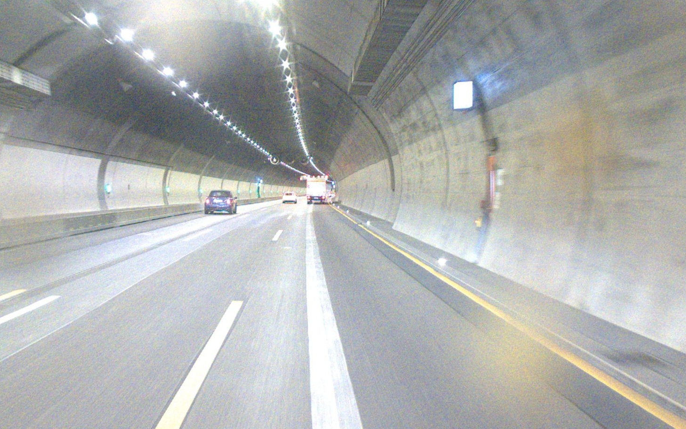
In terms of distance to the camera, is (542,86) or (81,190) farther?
(81,190)

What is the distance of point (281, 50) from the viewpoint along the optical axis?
35.1 meters

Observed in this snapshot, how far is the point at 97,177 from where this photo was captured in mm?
45012

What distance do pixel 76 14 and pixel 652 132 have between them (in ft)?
69.3

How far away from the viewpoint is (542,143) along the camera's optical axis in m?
12.3

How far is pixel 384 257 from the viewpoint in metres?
17.8

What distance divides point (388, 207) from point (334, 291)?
88.3 ft

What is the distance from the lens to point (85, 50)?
2881 centimetres

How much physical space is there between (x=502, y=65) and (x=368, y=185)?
132 feet

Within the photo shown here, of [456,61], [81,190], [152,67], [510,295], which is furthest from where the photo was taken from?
[81,190]

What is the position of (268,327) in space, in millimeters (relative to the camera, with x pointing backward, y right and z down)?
(-8602, -842, 1215)

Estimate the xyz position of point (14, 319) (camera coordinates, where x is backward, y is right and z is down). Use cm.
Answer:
(-880, -383, 117)

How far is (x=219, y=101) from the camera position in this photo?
5566cm

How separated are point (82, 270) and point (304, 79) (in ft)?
92.6

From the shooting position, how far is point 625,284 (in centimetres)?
876

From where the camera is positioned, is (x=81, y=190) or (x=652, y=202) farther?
(x=81, y=190)

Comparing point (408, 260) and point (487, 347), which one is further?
point (408, 260)

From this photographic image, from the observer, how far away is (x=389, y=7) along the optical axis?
607 inches

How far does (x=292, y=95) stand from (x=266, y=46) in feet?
53.2

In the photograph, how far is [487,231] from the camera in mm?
15890

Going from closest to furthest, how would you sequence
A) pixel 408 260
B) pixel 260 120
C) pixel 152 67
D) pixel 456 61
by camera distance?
pixel 456 61 < pixel 408 260 < pixel 152 67 < pixel 260 120

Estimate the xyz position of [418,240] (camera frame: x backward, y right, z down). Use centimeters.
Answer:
(-2279, 226, 73)

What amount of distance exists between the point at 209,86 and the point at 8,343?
139ft
